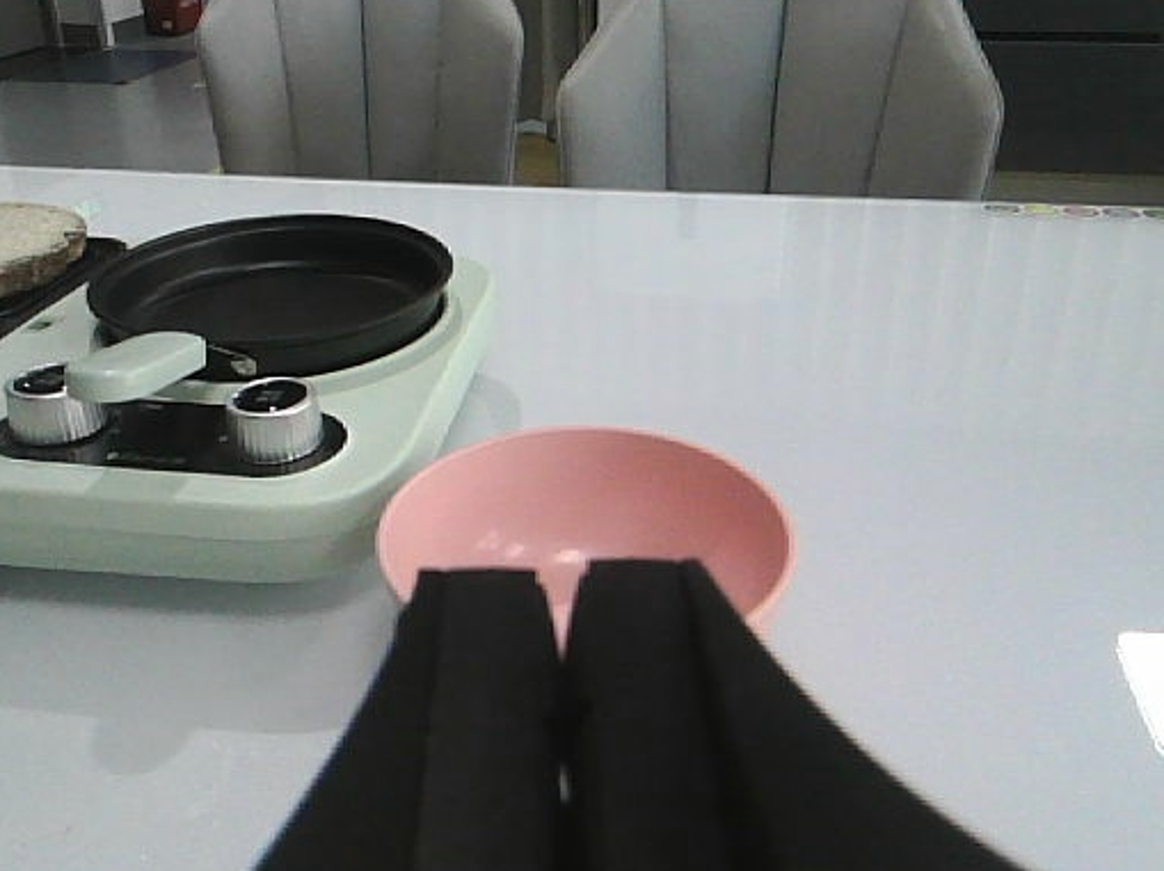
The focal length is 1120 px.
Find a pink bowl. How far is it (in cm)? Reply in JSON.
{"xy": [549, 501], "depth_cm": 41.2}
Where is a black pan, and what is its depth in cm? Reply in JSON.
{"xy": [291, 291], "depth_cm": 56.0}
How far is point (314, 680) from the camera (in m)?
0.383
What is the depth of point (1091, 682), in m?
0.376
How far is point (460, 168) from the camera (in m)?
1.790
